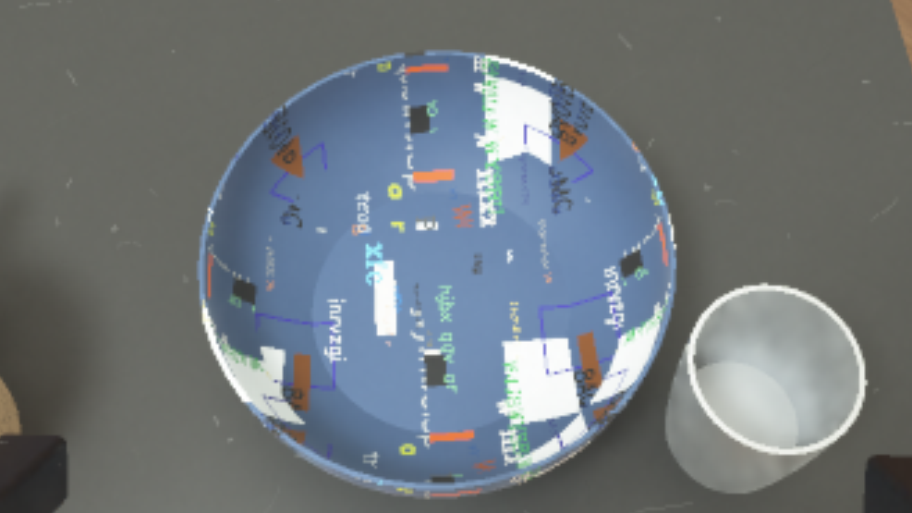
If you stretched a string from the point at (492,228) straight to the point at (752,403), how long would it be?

Around 0.11 metres.

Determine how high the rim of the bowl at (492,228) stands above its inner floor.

Around 0.05 metres.

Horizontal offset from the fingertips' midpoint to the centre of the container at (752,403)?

Around 0.11 metres.

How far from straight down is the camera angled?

Around 24°.

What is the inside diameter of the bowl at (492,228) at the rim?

Around 0.14 metres.

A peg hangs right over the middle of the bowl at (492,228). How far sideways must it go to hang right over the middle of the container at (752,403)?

Around 0.10 metres.

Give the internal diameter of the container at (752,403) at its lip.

Around 0.05 metres.

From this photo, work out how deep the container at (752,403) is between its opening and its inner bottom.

Around 0.06 metres.

